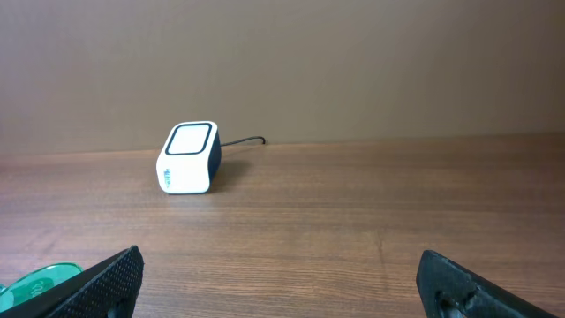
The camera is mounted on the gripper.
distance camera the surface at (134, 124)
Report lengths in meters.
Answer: Roughly 0.661 m from the viewpoint.
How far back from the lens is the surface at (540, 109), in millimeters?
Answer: Roughly 558 mm from the viewpoint.
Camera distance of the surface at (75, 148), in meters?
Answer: I'd estimate 0.708 m.
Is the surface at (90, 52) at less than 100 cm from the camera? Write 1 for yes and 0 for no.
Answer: 1
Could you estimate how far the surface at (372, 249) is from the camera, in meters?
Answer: Its depth is about 0.338 m.
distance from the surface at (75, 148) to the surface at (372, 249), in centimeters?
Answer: ~73.4 cm
